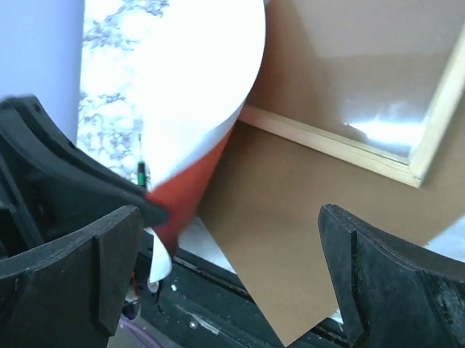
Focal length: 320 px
The Euclidean distance from the gripper fingertips to the brown backing board at pixel (269,186) is 23.6 cm.
